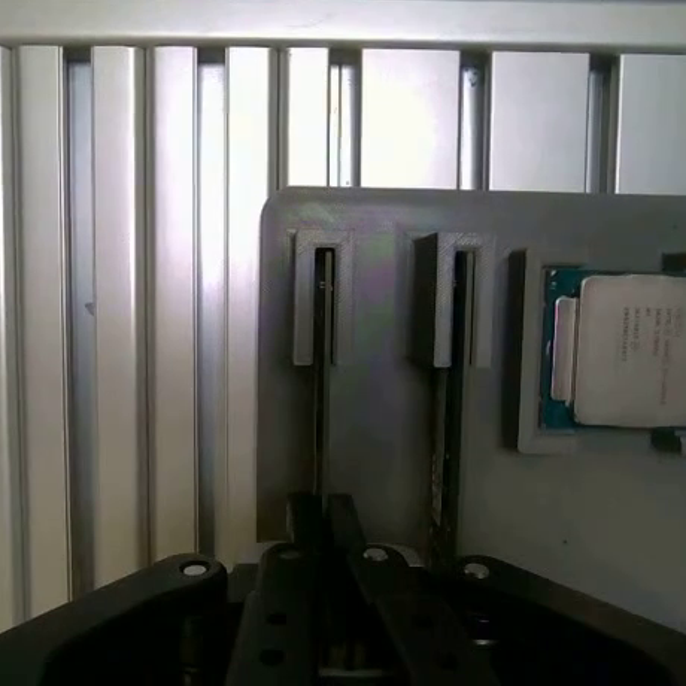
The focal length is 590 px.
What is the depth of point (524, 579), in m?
0.098
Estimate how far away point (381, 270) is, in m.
0.171
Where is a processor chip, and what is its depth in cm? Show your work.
Pixel: (634, 342)
Opposite edges: (634, 426), (637, 274)
Span in pixels = √((637 - 634)² + (426 - 274)²) = 152 px
Actual span ≈ 4.2 cm
Distance = focal length × actual span / span in pixels = 590 × 4.2 / 152 = 16.3 cm
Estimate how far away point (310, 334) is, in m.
0.156
